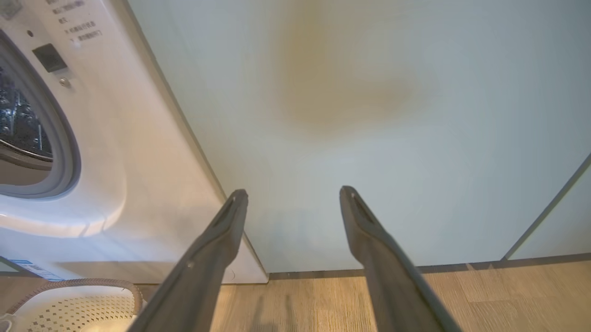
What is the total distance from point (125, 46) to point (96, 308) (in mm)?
548

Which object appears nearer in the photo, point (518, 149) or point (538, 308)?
point (518, 149)

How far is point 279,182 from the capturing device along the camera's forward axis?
10.53 inches

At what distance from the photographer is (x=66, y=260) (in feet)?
1.426

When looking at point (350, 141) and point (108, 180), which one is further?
point (108, 180)

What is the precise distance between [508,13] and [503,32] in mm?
13

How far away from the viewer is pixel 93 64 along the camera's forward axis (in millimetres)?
178

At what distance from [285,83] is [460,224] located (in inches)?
12.52

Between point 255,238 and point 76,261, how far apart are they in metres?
0.397

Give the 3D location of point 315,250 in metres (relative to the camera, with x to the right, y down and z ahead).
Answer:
(0.035, 0.139, 0.370)

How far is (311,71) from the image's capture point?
18.2cm

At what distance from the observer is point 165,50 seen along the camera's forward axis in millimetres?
172

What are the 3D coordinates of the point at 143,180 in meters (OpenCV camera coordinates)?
(-0.179, 0.018, 0.267)

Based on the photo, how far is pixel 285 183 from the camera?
26.7cm

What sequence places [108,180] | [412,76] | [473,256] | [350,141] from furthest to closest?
[473,256] → [108,180] → [350,141] → [412,76]

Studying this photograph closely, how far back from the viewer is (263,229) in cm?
33.1

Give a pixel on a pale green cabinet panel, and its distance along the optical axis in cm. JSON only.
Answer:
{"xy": [369, 115], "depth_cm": 20.8}

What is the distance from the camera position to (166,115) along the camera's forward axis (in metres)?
0.210
